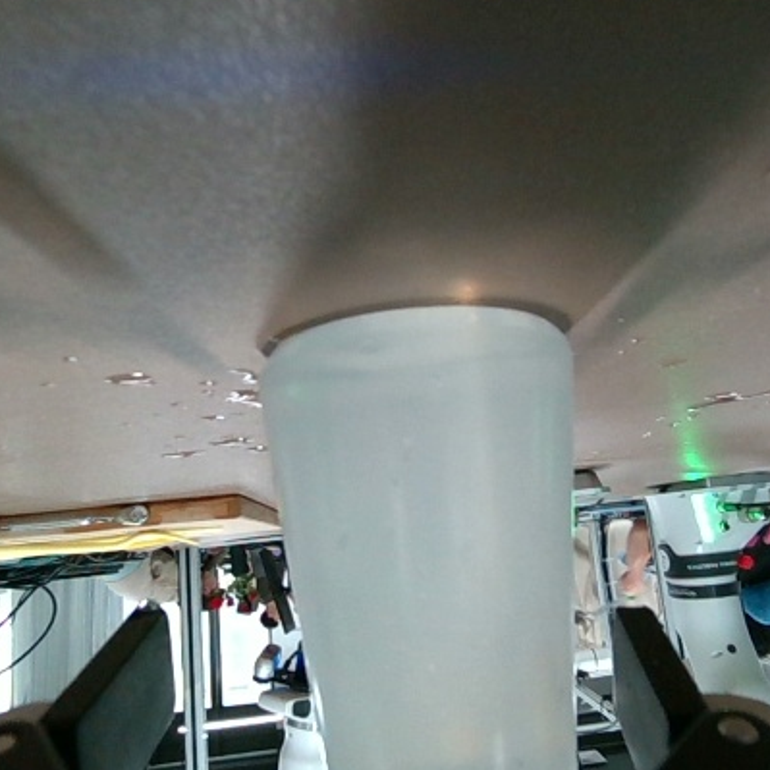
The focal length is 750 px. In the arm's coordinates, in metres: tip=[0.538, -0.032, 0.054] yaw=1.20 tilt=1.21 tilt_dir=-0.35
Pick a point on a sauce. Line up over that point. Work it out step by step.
Sauce: pixel (423, 554)
Where the gripper would land: (376, 351)
Error right in the image ≈ 0.008 m
Error up in the image ≈ 0.028 m, after correcting for the viewing angle (in raw pixels, the point is below the landing spot)
Image right, in the arm's axes = (cos(yaw), sin(yaw)) = (cos(1.20), sin(1.20)) = (0.362, 0.932)
Image up, in the arm's axes = (-sin(yaw), cos(yaw)) = (-0.932, 0.362)
Move = error right × image right + error up × image up = 0.008 × (0.362, 0.932) + 0.028 × (-0.932, 0.362) = (-0.023, 0.018) m
New position = tip + move = (0.538, -0.032) + (-0.023, 0.018) = (0.515, -0.014) m
Distance to move = √((-0.023)² + 0.018²) = 0.029 m
Already lined up (within 0.02 m)? 0.029 ≥ 0.02, so no
